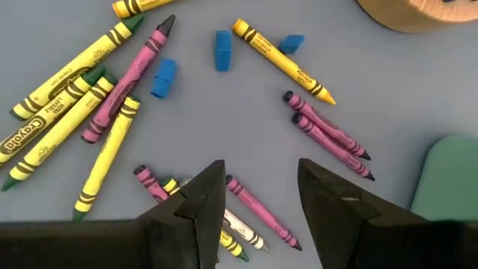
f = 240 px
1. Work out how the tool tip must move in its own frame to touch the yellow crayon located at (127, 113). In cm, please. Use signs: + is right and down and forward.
(-7.7, -1.6, +4.4)
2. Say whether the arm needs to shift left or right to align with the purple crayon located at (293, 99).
right
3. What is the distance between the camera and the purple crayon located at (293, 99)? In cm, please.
16.8
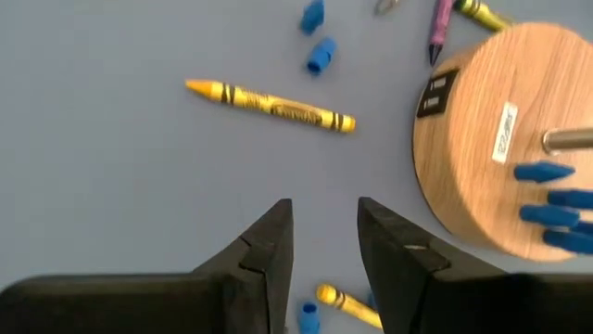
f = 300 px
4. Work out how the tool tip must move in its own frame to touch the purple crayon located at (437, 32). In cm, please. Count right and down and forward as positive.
(+7.9, -6.8, +11.0)
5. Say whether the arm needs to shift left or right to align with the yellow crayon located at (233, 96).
left
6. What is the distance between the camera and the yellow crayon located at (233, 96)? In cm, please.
15.5
